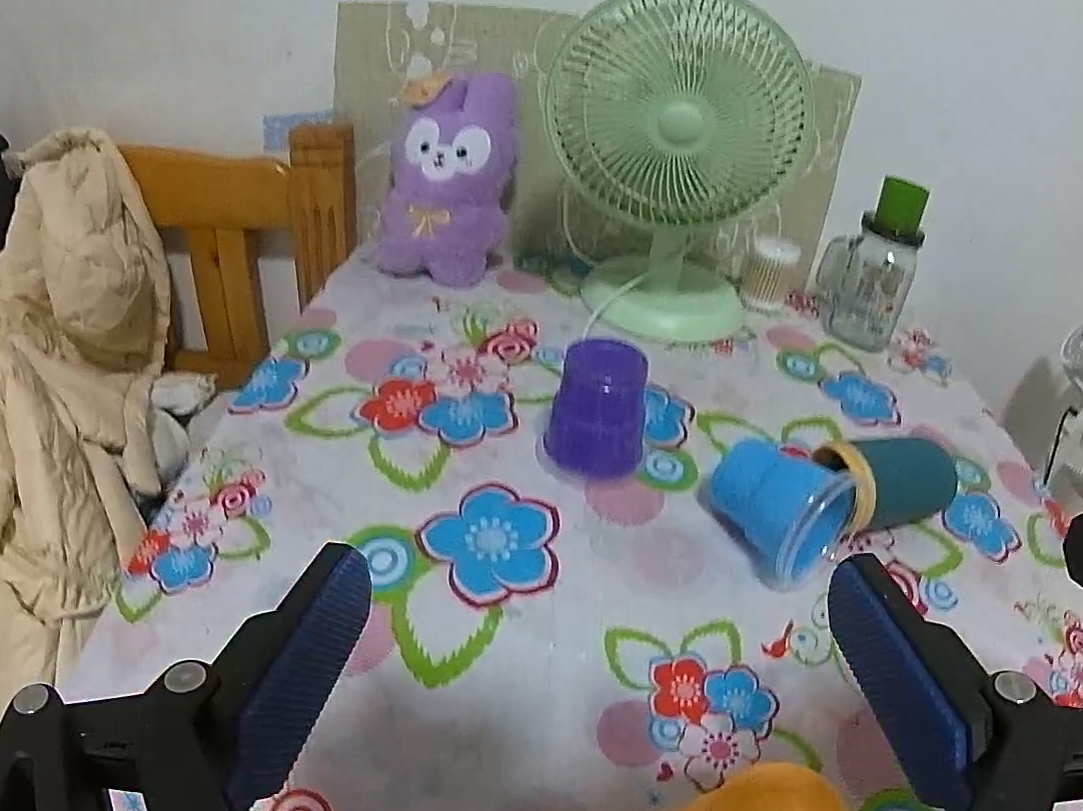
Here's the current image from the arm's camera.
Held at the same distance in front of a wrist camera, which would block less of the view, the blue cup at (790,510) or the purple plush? the blue cup
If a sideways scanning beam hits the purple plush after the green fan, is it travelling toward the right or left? left
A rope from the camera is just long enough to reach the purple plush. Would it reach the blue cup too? yes
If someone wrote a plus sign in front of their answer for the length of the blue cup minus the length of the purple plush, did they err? yes
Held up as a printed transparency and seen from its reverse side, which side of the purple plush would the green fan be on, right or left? left
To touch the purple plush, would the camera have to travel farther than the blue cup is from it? yes
